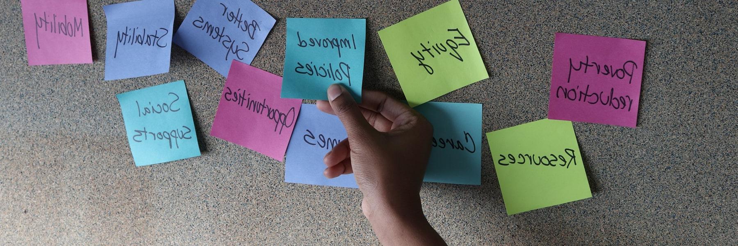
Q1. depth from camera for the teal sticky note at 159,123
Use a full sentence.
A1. The teal sticky note at 159,123 lies at roughly 48.9 centimeters from the camera.

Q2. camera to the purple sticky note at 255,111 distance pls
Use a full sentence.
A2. From the lens, the purple sticky note at 255,111 is about 46.8 centimeters away.

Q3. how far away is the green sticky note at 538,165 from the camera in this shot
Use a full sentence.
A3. The camera sees the green sticky note at 538,165 at a depth of 43.1 centimeters.

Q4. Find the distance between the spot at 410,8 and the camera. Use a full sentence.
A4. The spot at 410,8 has a depth from the camera of 42.4 centimeters.

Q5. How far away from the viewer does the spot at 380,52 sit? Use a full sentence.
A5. From the lens, the spot at 380,52 is about 43.4 centimeters away.

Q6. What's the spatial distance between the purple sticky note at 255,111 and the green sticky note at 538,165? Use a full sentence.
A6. distance from the purple sticky note at 255,111 to the green sticky note at 538,165 is roughly 26.9 centimeters

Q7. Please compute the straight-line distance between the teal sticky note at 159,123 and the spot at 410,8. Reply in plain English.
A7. Straight-line distance, the teal sticky note at 159,123 to the spot at 410,8: 27.7 centimeters.

